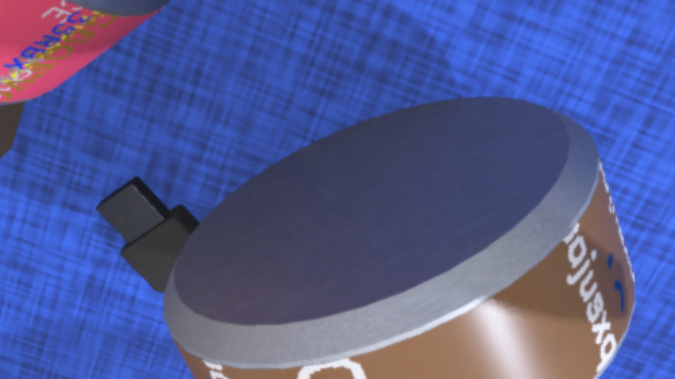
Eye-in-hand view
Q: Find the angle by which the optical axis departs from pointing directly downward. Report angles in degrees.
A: 28
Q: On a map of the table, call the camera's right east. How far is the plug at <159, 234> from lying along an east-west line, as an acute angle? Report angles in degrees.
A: 52
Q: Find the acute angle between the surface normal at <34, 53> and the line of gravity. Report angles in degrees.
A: 59
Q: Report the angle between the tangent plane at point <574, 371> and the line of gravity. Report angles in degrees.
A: 52
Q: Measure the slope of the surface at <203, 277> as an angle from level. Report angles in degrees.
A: 90
